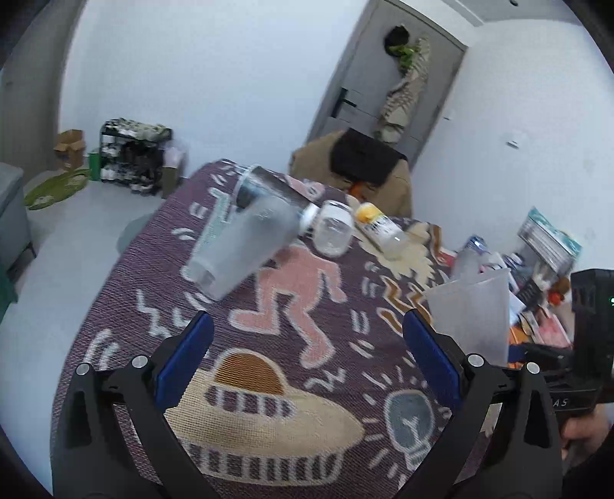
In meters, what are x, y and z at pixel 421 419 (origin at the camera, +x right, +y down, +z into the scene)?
(0.140, 0.213, 0.204)

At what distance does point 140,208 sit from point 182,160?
0.512 meters

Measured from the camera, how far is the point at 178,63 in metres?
1.139

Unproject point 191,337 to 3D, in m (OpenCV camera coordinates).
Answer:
(-0.049, 0.039, 0.086)

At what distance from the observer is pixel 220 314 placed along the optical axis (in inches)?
9.57

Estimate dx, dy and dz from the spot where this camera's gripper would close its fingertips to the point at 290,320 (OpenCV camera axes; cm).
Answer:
(-2.0, 5.4, 14.1)

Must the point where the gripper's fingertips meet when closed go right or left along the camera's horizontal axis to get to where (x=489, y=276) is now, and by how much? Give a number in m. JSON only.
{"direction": "right", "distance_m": 0.146}

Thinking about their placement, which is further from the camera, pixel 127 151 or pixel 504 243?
pixel 127 151

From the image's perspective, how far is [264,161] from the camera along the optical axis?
170.9 cm

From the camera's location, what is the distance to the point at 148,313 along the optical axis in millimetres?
196

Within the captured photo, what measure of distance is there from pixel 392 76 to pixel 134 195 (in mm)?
2159

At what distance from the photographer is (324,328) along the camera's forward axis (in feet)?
0.924

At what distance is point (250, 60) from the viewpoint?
48.26 inches

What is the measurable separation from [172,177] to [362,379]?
179.1 cm

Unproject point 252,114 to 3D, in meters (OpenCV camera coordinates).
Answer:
(-0.393, -0.944, 1.483)

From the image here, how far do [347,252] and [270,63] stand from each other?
1545 mm

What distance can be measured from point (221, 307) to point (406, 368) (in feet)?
0.817

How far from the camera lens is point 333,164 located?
3.384 ft

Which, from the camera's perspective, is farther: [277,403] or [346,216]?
[346,216]

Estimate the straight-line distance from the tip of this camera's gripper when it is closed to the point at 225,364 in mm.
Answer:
132

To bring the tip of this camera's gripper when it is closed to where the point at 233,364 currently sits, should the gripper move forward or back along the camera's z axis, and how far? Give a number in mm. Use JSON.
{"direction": "forward", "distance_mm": 72}

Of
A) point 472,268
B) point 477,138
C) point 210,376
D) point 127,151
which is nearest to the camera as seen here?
point 210,376

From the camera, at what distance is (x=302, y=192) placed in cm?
51.8

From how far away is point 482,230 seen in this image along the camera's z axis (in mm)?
1008

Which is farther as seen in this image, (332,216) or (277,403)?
(332,216)

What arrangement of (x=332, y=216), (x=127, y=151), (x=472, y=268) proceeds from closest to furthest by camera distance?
(x=332, y=216) < (x=472, y=268) < (x=127, y=151)

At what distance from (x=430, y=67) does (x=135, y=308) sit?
6.929 ft
